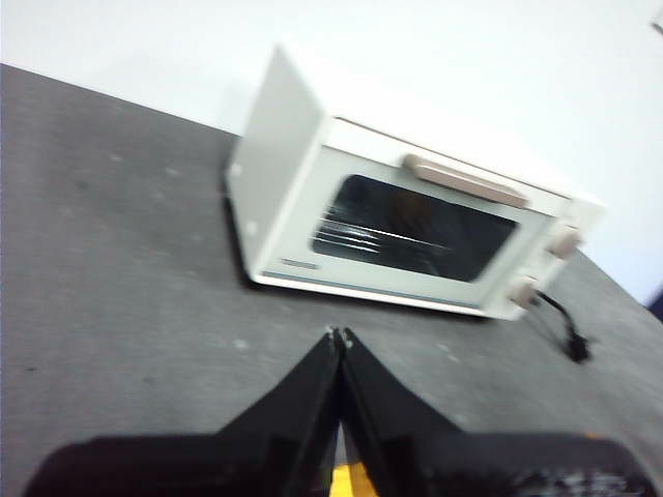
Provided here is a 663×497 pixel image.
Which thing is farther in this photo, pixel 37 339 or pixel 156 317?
pixel 156 317

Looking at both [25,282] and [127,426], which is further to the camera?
[25,282]

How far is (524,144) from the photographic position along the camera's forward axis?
3.162ft

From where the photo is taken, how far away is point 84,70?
26.32 inches

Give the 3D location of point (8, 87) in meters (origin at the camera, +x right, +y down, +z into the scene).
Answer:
(-0.415, -0.203, 0.590)

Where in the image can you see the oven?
(414, 222)

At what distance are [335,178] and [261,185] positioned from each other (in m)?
0.093

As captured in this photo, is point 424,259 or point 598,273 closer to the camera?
point 424,259

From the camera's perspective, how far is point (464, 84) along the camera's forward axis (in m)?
0.837

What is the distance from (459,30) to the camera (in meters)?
0.774

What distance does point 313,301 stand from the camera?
499 mm

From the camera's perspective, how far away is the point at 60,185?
47.6cm

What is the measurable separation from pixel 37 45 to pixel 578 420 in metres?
0.826

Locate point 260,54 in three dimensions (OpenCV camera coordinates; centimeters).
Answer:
(-12.0, -29.8, 72.2)

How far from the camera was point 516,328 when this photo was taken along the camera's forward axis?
2.137ft

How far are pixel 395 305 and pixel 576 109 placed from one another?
0.649 m

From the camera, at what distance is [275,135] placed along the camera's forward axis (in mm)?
447

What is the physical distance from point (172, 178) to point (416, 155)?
0.328 meters
